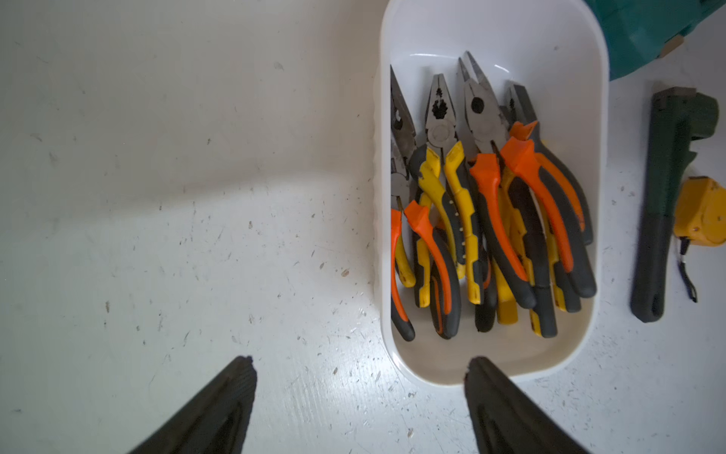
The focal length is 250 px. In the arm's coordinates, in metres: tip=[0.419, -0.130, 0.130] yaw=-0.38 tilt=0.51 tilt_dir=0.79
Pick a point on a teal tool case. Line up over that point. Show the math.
Teal tool case: pixel (639, 24)
Where the gripper would land: (331, 292)
Offset right in the image ≈ 0.228 m
Offset up in the image ≈ 0.193 m
Image right, in the arm's axes = (cos(yaw), sin(yaw)) = (cos(-0.38), sin(-0.38)) = (0.929, -0.371)
Image up, in the arm's axes = (-sin(yaw), cos(yaw)) = (0.371, 0.929)
Move = offset right * image right + offset up * image up = 0.228 * (0.929, -0.371) + 0.193 * (0.371, 0.929) = (0.283, 0.095) m
Goal = tip + move = (0.419, -0.130) + (0.283, 0.095) = (0.702, -0.035) m
Length of the move = sqrt(0.283^2 + 0.095^2) = 0.299 m
Lined up before moving (within 0.02 m)? 0.299 >= 0.02, so no
